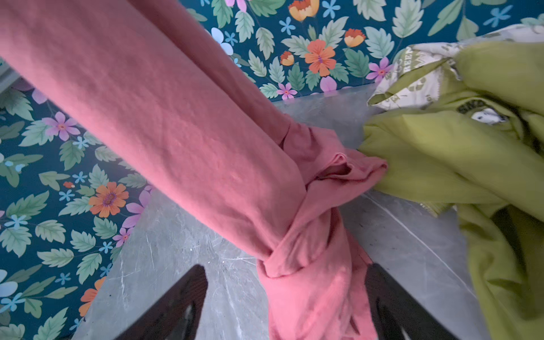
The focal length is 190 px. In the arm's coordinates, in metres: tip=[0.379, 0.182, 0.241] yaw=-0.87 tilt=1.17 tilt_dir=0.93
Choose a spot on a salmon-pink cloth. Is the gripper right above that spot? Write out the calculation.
Salmon-pink cloth: pixel (263, 155)
Going straight down, the gripper lands at: (338, 292)
Offset right in the picture ≈ -0.017 m
Offset up in the picture ≈ 0.078 m
Picture right, in the arm's axes = (cos(yaw), sin(yaw)) = (cos(-0.87), sin(-0.87)) = (0.645, -0.764)
Picture up, in the arm's axes = (-sin(yaw), cos(yaw)) = (0.764, 0.645)
Move = offset right × picture right + offset up × picture up = -0.017 × (0.645, -0.764) + 0.078 × (0.764, 0.645) = (0.049, 0.063) m
Goal = tip + move = (0.379, 0.182) + (0.049, 0.063) = (0.428, 0.245) m
Length of the move = √(0.049² + 0.063²) = 0.080 m
Lined up (within 0.02 m)? 0.080 ≥ 0.02, so no
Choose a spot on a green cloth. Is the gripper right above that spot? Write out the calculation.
Green cloth: pixel (463, 162)
Going straight down, the gripper lands at: (338, 292)
Offset right in the picture ≈ 0.138 m
Offset up in the picture ≈ 0.097 m
Picture right, in the arm's axes = (cos(yaw), sin(yaw)) = (cos(-0.87), sin(-0.87)) = (0.645, -0.764)
Picture up, in the arm's axes = (-sin(yaw), cos(yaw)) = (0.764, 0.645)
Move = offset right × picture right + offset up × picture up = 0.138 × (0.645, -0.764) + 0.097 × (0.764, 0.645) = (0.163, -0.043) m
Goal = tip + move = (0.379, 0.182) + (0.163, -0.043) = (0.542, 0.139) m
Length of the move = √(0.163² + (-0.043)²) = 0.169 m
Lined up (within 0.02 m)? 0.169 ≥ 0.02, so no
